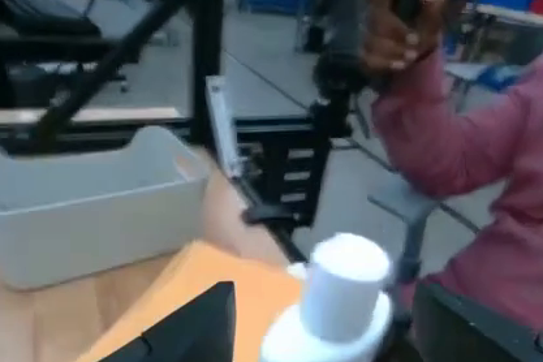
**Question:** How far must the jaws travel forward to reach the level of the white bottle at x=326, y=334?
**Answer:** Something like 0.015 m.

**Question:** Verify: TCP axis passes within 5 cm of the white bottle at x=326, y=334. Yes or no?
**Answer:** Yes

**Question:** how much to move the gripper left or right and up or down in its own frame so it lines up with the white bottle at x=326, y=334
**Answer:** It's 0.004 m right and 0.023 m down.

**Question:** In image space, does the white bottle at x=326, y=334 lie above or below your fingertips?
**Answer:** In the image, the white bottle at x=326, y=334 is below the fingertips.

